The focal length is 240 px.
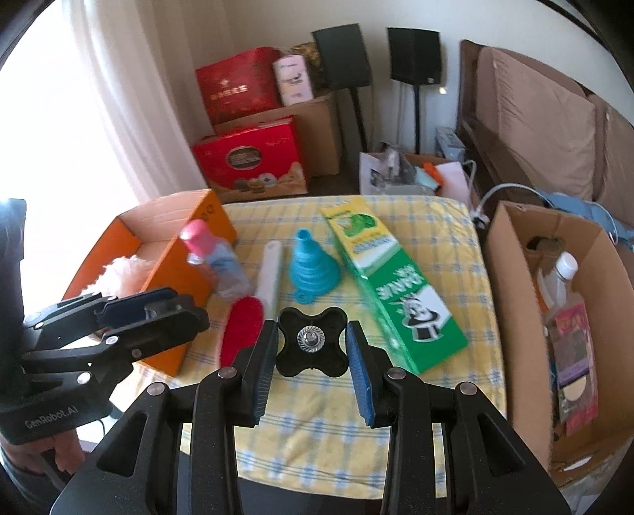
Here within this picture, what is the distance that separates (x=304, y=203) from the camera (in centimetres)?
40.1

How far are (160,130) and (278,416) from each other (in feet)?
2.098

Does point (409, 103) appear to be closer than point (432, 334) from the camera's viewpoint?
No

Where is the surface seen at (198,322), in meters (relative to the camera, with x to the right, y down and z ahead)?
(-0.064, 0.034, 0.126)

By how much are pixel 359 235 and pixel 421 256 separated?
0.291ft

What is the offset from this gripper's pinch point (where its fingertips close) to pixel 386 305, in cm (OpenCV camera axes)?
(6.7, 0.2, 7.9)

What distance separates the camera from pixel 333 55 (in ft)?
1.747

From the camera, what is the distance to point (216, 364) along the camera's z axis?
0.799 feet

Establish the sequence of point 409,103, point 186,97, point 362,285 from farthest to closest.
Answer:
point 409,103
point 186,97
point 362,285

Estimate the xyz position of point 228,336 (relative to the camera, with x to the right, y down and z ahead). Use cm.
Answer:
(-8.6, 7.7, 23.7)

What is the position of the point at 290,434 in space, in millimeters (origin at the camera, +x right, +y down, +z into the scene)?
(-18, 157, 182)

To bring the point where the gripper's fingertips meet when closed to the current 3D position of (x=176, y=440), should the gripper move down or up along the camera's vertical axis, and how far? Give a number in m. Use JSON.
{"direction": "down", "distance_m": 0.021}

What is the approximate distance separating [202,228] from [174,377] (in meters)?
0.183

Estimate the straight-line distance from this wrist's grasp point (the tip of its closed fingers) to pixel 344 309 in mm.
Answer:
138

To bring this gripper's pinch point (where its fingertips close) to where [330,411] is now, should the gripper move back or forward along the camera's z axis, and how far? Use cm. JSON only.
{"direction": "forward", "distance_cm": 6.3}

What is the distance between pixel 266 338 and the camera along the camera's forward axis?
102 mm

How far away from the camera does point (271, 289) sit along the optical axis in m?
0.275

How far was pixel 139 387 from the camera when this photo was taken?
9.06 inches

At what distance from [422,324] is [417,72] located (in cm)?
82.5

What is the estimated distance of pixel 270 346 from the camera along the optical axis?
0.099 metres

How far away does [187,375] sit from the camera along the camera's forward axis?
0.238 meters

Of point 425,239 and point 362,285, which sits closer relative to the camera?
point 362,285

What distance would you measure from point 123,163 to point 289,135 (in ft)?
1.392

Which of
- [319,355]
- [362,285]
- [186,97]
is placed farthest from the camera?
[186,97]

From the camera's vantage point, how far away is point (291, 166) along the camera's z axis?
0.667 meters

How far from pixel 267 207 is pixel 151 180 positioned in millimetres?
341

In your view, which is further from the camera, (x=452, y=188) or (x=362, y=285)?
(x=452, y=188)
